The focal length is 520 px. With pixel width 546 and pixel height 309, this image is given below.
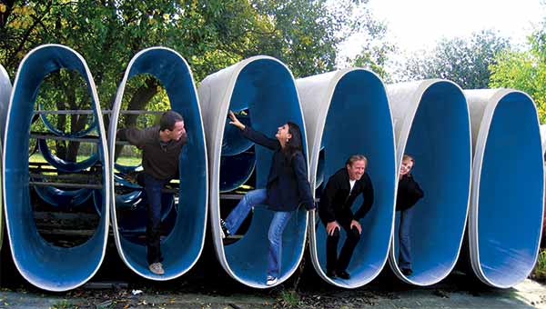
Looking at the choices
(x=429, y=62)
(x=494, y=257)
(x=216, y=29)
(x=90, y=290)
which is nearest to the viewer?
(x=90, y=290)

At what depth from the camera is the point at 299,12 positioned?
32.7 ft

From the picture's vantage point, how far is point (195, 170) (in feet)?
17.5

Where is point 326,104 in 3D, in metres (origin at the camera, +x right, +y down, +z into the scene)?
(0.50, -0.47, 4.93)

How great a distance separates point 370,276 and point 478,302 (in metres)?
1.16

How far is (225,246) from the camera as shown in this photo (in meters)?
5.96

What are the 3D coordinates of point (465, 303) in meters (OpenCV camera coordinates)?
(1.91, 1.48, 5.20)

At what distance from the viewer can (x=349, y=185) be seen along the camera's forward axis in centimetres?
509

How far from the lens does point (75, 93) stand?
9727 mm

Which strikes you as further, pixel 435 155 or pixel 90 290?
pixel 435 155

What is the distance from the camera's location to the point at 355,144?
607 centimetres

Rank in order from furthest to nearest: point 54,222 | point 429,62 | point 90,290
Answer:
point 429,62 → point 54,222 → point 90,290

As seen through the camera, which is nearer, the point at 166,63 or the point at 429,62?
the point at 166,63

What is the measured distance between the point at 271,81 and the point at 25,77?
7.62ft

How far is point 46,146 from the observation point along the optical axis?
962 cm

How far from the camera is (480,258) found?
602 centimetres

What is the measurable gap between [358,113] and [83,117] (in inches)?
279

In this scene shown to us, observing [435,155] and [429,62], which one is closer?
[435,155]

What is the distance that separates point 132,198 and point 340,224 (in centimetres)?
416

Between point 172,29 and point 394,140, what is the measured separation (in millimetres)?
4539

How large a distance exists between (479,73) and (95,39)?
30728 mm

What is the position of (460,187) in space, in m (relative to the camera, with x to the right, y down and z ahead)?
(1.99, 0.35, 5.56)

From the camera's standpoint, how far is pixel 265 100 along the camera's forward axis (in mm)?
5973
